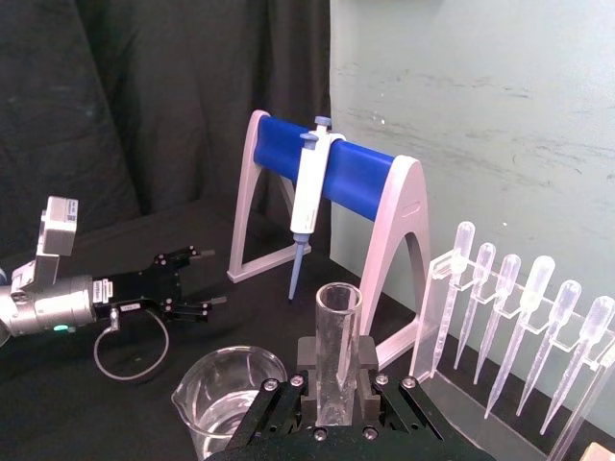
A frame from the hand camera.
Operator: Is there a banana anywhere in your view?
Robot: No, there is no banana in view.
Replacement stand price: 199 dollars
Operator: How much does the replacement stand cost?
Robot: 199 dollars
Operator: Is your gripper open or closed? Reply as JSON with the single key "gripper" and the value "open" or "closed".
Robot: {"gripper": "closed"}
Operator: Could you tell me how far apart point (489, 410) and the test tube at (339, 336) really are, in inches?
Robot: roughly 13.7 inches
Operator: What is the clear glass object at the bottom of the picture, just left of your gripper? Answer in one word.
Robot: Beaker
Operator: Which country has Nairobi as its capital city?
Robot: Kenya
